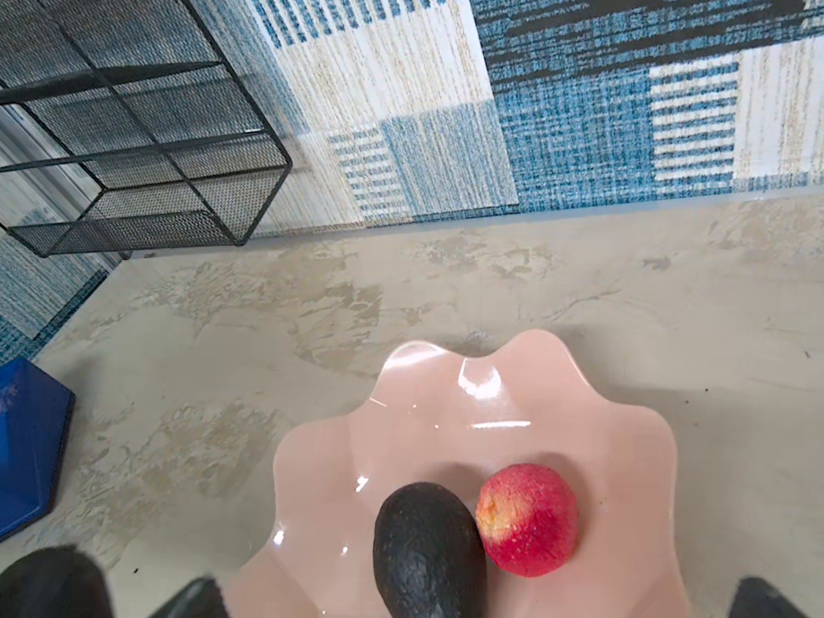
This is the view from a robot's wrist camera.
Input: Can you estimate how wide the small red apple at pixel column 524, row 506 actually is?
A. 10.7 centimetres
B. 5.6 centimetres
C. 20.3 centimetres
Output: B. 5.6 centimetres
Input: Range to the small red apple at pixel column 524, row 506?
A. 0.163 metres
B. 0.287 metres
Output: B. 0.287 metres
